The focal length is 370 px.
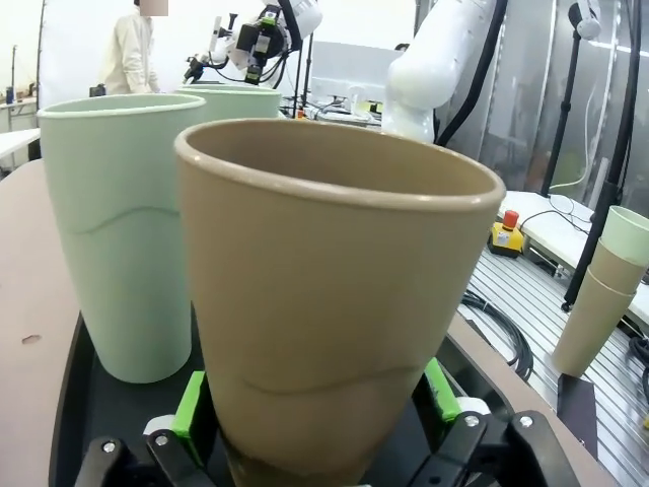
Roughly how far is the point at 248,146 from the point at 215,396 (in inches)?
2.89

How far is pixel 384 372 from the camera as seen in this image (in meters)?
0.076

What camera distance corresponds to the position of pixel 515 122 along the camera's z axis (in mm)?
2705

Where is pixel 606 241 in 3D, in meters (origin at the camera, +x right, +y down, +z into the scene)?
(0.372, -0.010, 0.374)

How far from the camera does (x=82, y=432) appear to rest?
0.503 ft

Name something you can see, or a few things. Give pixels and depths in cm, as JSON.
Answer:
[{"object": "tan cup", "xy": [325, 295], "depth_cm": 6.2}]

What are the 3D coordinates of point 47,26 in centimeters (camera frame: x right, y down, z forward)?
(-223.6, -183.2, 200.0)

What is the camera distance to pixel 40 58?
6.892 feet

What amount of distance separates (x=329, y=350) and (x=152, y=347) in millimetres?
149

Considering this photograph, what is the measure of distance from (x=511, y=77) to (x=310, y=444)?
3418mm

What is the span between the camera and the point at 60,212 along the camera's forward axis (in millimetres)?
135

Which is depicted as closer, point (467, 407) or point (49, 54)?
point (467, 407)

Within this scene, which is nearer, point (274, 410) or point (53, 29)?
point (274, 410)

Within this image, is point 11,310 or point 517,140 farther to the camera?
point 517,140

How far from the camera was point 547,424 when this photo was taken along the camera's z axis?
8.2cm

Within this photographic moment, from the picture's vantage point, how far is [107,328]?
0.166m

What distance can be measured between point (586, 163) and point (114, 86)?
10.409 ft

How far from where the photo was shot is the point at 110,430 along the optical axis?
6.42 inches
